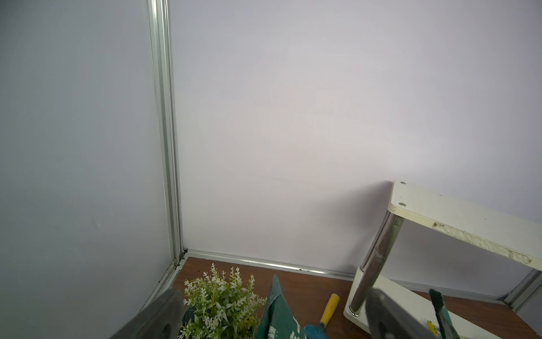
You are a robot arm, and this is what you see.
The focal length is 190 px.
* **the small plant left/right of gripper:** left
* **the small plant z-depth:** 310 millimeters
